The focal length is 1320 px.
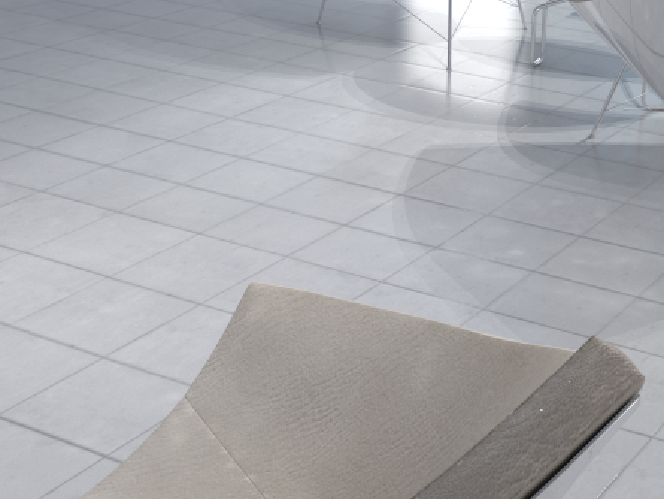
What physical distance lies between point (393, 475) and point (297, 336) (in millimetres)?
244

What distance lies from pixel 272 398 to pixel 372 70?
288 cm

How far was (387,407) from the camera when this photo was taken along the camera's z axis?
1550 millimetres

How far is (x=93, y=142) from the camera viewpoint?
147 inches

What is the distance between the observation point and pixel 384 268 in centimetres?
292

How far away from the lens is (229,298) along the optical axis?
279 centimetres

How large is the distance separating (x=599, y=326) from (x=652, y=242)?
1.57 feet

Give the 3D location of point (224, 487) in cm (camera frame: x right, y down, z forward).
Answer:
(-12, 28, 156)

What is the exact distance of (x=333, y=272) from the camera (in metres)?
2.90

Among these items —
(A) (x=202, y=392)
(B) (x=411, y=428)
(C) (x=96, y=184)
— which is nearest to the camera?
(B) (x=411, y=428)

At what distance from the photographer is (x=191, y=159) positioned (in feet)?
11.8

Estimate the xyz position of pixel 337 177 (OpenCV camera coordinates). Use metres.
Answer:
(0.02, -0.19, 3.46)

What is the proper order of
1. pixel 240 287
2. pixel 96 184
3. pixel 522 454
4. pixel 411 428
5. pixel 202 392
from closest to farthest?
pixel 522 454, pixel 411 428, pixel 202 392, pixel 240 287, pixel 96 184

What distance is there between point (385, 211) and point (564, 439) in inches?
92.5

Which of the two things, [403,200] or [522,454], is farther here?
[403,200]

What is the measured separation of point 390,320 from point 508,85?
2744 millimetres

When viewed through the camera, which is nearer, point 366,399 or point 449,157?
point 366,399

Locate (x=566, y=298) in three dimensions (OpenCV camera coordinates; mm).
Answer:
(493, 102, 2759)

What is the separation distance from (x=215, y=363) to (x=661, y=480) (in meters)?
0.83

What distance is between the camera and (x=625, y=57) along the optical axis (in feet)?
10.8

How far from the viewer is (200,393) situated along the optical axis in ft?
5.47

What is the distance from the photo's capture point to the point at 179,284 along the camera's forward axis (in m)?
2.86

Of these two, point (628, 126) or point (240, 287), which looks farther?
point (628, 126)
